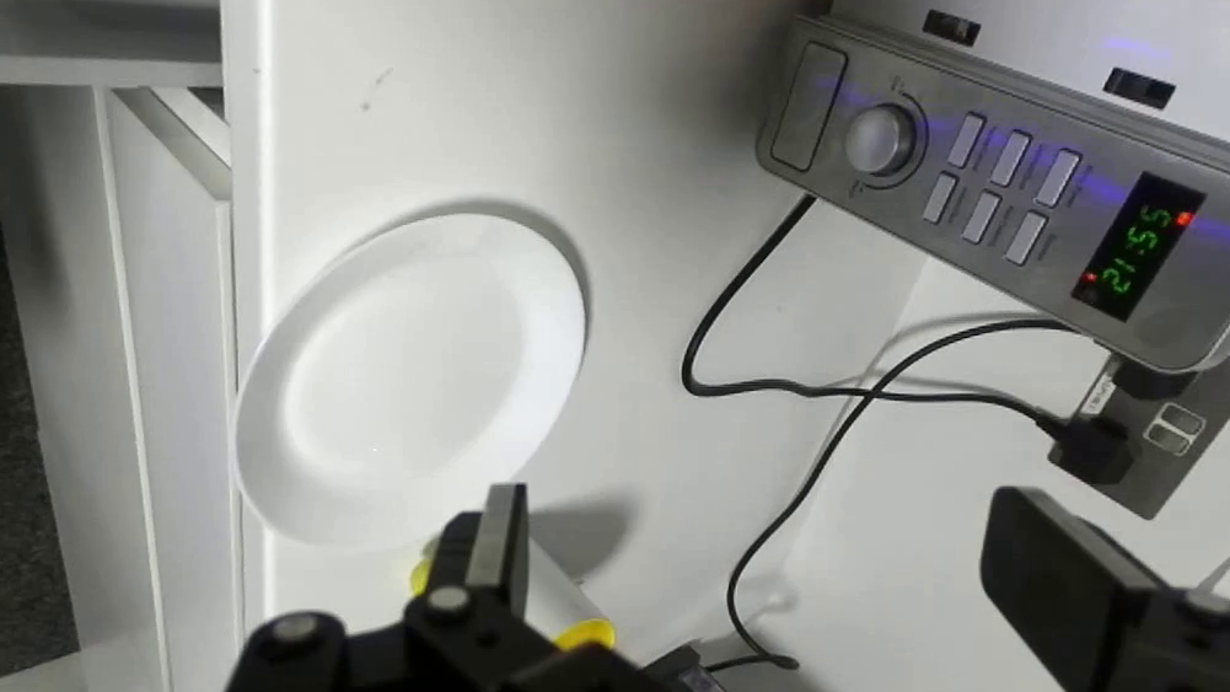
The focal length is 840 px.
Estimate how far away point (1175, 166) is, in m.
0.323
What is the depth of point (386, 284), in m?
0.376
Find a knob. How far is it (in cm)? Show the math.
Position in the image: (880, 137)
Edges: (879, 106), (879, 175)
Span in the image = 175 − 106 = 69 px
Real span ≈ 3.2 cm
Depth = focal length × real span / span in the image = 840 × 3.2 / 69 = 39.0 cm
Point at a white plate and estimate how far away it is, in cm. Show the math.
Position in the image: (411, 376)
Edges: (267, 523), (548, 242)
Span in the image = √((548 − 267)² + (523 − 242)²) = 397 px
Real span ≈ 19.4 cm
Depth = focal length × real span / span in the image = 840 × 19.4 / 397 = 41.0 cm
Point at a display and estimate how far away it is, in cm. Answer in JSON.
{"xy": [1159, 210], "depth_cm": 32.8}
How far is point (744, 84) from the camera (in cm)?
45.1
